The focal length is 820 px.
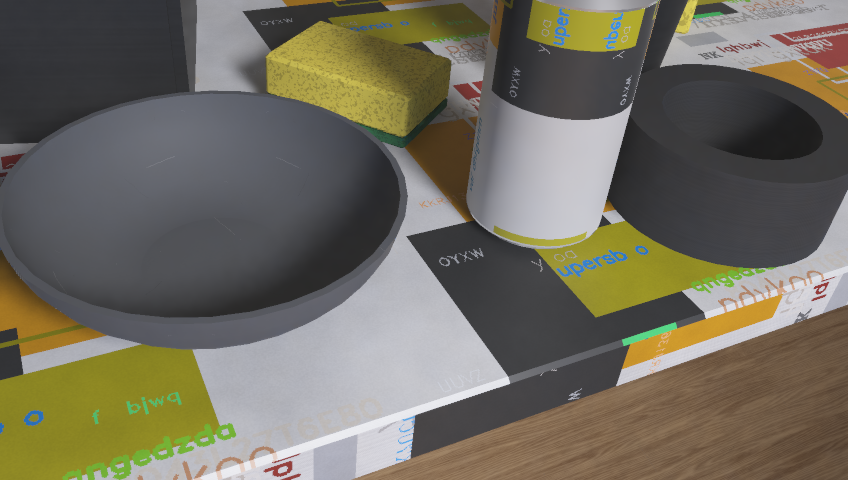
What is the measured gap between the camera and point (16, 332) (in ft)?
1.03

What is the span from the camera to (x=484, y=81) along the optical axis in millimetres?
356

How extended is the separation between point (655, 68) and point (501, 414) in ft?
0.75

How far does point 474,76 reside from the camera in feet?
1.68

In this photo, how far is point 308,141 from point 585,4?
0.14 meters

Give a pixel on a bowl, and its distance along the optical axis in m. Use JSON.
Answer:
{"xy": [202, 217], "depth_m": 0.372}

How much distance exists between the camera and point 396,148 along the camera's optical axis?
1.441 ft

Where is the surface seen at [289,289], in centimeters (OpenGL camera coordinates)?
(-5.6, -2.0, -33.8)

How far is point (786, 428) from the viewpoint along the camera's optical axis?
44.56 inches

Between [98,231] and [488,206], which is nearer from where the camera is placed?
[98,231]

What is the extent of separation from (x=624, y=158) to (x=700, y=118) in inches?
2.84

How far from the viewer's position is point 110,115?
1.191 ft

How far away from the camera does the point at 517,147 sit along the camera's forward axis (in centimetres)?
34.8

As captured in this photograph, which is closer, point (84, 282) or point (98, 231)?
point (84, 282)

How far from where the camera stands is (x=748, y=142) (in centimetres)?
44.1

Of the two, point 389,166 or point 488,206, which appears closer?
point 389,166

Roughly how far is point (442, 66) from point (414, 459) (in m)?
0.70

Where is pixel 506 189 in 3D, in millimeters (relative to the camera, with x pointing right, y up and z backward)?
(36, 22, -362)
